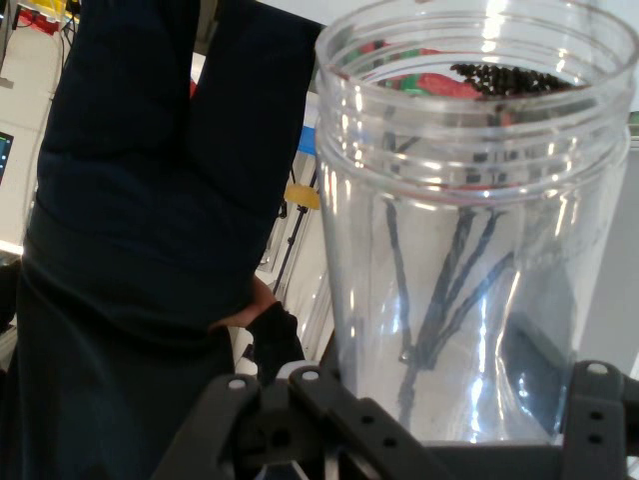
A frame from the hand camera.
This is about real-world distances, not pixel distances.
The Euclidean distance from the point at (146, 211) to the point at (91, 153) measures eleven centimetres.
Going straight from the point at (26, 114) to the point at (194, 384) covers three hundred thirty-three centimetres.
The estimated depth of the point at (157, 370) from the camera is ninety-six centimetres.
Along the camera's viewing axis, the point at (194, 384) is one hundred centimetres out.
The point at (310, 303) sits three hundred ten centimetres from the camera.
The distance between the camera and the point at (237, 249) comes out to ninety-seven centimetres.
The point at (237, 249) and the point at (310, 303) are two hundred fifteen centimetres apart.
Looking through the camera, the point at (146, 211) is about ninety centimetres away.
